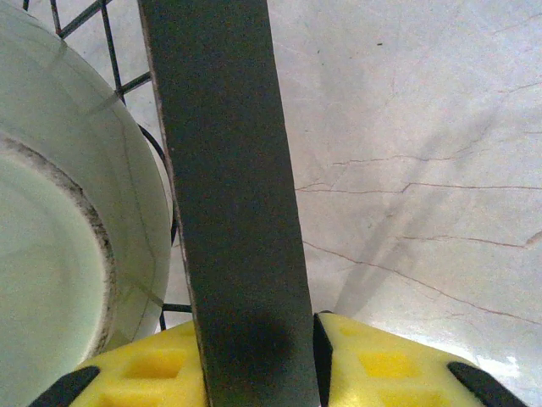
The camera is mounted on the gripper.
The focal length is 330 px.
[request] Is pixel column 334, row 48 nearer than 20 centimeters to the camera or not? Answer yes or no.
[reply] yes
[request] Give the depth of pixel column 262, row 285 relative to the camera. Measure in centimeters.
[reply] 7.5 centimeters
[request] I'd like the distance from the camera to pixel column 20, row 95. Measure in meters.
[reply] 0.070 meters
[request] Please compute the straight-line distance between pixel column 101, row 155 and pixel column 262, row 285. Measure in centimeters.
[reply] 5.0 centimeters
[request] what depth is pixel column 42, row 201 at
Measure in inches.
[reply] 2.7 inches
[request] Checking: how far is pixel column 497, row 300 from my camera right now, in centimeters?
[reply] 9.5 centimeters
